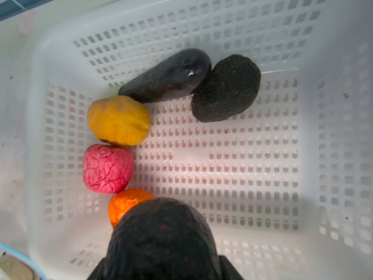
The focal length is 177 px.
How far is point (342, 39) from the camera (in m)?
0.162
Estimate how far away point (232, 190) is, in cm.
23.5
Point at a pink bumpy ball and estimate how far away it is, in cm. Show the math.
Pixel: (107, 168)
Endpoints: (83, 166), (132, 173)
Span in the image = √((132 - 83)² + (173 - 166)²) = 49 px
Real span ≈ 6.4 cm
Depth = focal length · real span / span in the image = 177 · 6.4 / 49 = 23.1 cm
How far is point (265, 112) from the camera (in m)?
0.224
